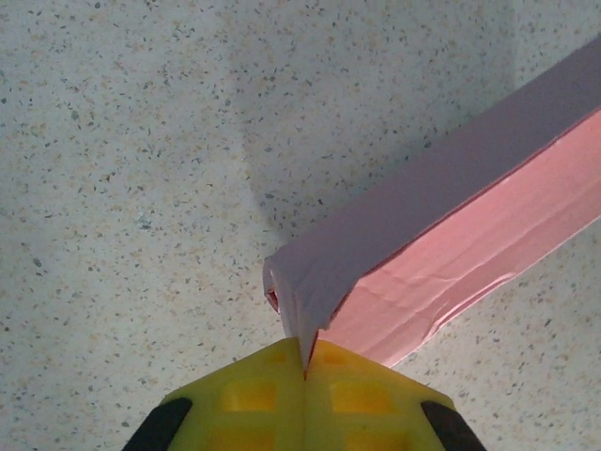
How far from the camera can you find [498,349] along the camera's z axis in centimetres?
22.0

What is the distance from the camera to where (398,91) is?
0.213 metres

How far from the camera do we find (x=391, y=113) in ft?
0.700

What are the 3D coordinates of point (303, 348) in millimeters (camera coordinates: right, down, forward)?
(1, 28, 82)

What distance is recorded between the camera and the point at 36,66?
202mm

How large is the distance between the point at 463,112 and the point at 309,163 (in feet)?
0.318

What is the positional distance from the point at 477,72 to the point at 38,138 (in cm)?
25.7

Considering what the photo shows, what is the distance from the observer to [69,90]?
20.4 centimetres

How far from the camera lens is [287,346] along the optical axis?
0.084 meters

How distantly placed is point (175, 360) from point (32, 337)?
81 millimetres

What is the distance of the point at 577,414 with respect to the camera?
0.224m

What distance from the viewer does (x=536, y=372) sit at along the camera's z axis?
0.727ft

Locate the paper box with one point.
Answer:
(451, 235)

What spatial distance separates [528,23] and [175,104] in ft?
0.703

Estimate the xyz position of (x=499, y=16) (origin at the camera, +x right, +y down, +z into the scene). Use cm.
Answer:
(11.8, -12.4, 21.5)
